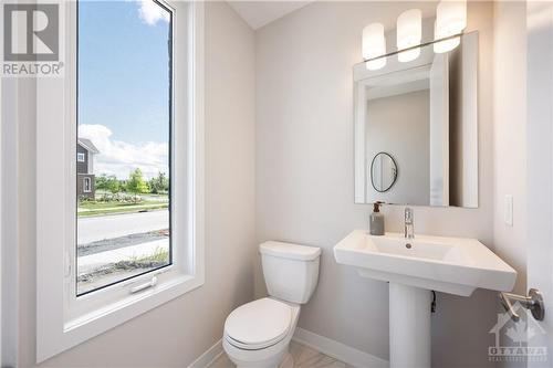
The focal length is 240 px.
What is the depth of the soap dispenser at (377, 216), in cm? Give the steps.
Endpoints: (377, 201), (376, 235)
Actual span ≈ 20.2 cm
Span in the image = √((377 - 376)² + (235 - 201)²) = 34 px
Distance from the camera = focal length · actual span / span in the image = 240 · 20.2 / 34 = 142.6 cm
